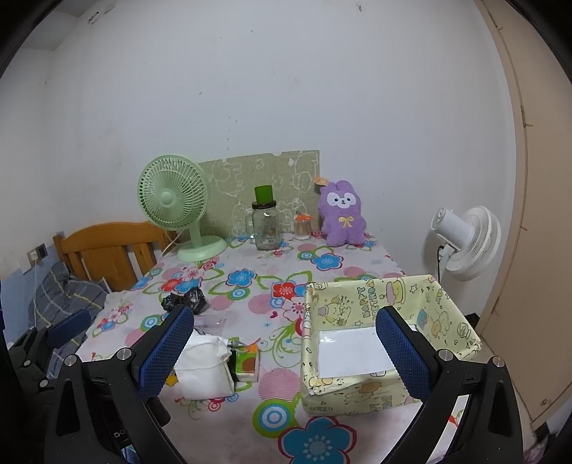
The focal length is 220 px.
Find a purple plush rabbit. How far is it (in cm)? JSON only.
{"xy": [344, 224], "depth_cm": 62.3}
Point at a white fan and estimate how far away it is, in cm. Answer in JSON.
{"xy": [471, 236], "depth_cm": 55.9}
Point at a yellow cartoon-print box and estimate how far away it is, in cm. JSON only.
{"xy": [350, 303], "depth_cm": 29.7}
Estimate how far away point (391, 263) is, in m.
0.518
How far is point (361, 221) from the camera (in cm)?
63.9
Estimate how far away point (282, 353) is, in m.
0.306
